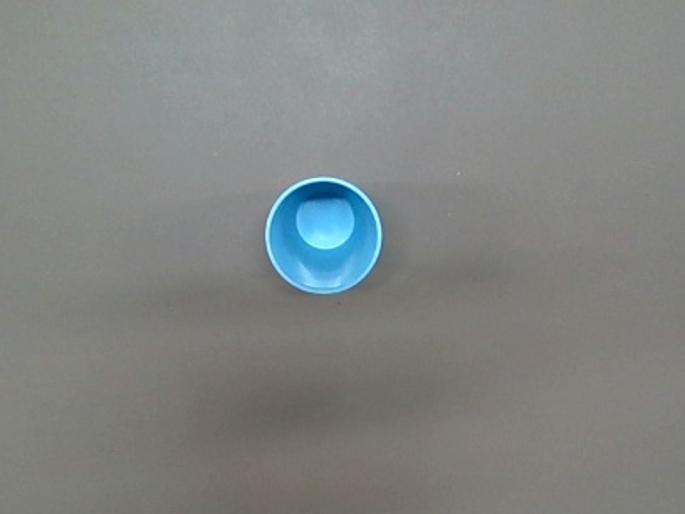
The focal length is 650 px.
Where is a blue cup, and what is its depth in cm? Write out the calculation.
Location: (324, 230)
Edges: (266, 236), (381, 236)
Size in the image = 381 - 266 = 115 px
Physical size ≈ 9.0 cm
Distance from the camera = focal length × physical size / size in the image = 650 × 9.0 / 115 = 50.9 cm
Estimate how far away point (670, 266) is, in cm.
56.3
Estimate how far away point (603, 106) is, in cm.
52.1
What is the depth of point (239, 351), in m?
0.56
